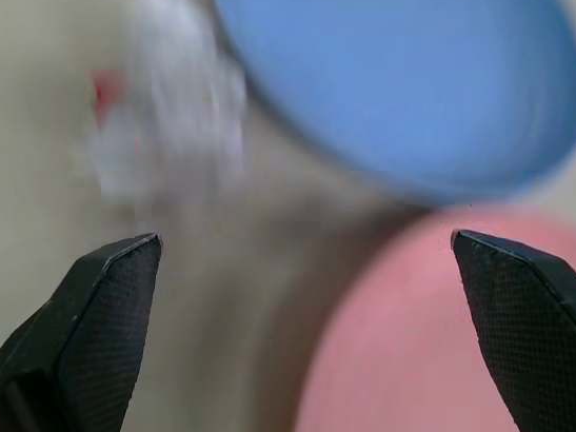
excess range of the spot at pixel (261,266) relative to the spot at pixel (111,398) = 7.5 centimetres.
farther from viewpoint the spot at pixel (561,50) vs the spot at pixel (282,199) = The spot at pixel (561,50).
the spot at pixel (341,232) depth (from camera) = 15.8 centimetres.
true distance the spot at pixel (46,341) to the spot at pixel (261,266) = 9.0 centimetres.
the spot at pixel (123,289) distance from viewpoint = 7.5 centimetres.
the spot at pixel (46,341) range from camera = 5.7 centimetres.
